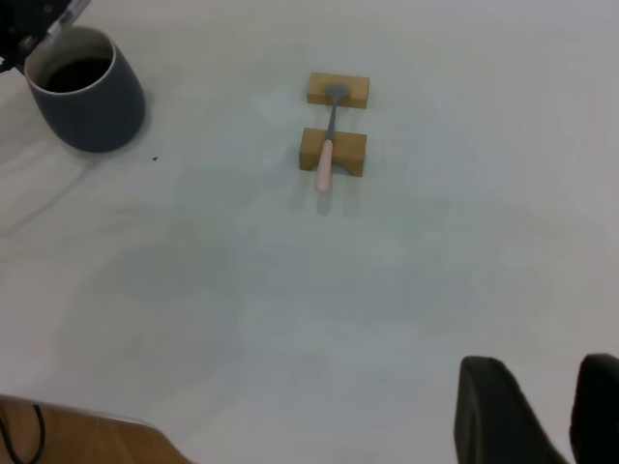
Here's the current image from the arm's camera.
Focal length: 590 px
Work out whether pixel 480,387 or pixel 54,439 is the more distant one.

Pixel 54,439 is deeper.

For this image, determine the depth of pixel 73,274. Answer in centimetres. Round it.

It's roughly 52 cm from the lens.

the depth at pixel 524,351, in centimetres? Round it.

About 48 cm from the camera.

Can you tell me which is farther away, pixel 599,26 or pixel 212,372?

Pixel 599,26 is further.

